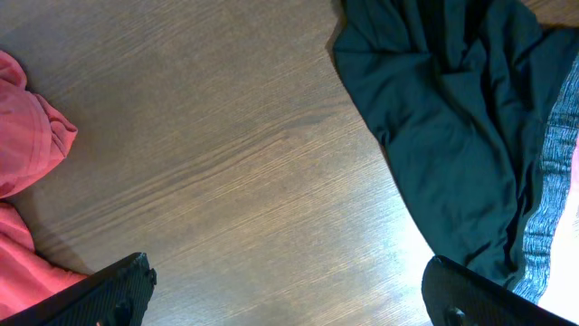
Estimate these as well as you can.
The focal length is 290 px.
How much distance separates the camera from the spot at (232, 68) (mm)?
355 mm
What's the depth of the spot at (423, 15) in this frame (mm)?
322 mm
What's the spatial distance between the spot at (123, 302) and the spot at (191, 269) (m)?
0.33 m
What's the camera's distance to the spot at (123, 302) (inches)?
3 in
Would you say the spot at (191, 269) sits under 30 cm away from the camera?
no
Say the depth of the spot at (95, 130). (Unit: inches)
15 in
